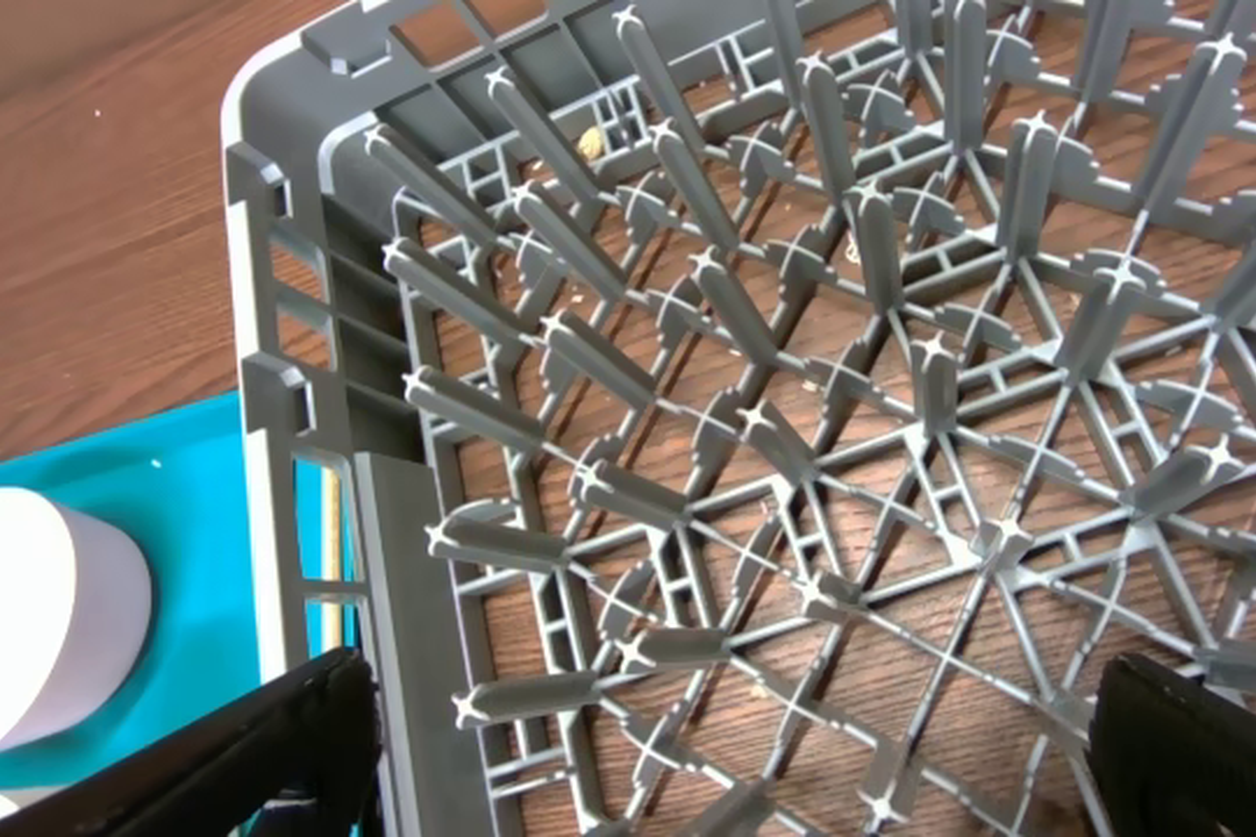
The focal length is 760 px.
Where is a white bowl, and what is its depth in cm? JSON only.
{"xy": [61, 628], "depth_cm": 31.2}
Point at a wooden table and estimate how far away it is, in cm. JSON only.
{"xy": [136, 140], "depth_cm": 47.3}
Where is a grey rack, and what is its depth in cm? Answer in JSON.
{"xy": [394, 559], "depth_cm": 28.2}
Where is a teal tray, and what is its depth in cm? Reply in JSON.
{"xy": [205, 466], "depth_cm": 38.2}
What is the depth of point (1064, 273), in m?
0.284
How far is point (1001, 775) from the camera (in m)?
0.252
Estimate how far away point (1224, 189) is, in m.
0.284
